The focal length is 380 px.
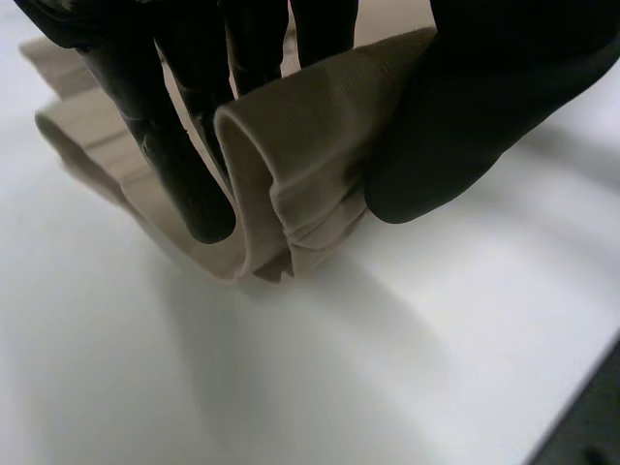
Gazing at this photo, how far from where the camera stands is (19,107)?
0.435 m

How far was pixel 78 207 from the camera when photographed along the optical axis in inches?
14.68

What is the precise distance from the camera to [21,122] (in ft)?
1.391

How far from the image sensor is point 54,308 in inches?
12.73

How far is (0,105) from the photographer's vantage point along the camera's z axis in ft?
1.425

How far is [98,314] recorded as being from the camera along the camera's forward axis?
0.322 m

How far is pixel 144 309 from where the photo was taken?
0.324m

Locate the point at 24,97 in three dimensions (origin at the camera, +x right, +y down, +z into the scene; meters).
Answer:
(-0.336, -0.162, 0.442)

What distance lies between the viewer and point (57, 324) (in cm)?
31.7

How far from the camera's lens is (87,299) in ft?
1.075
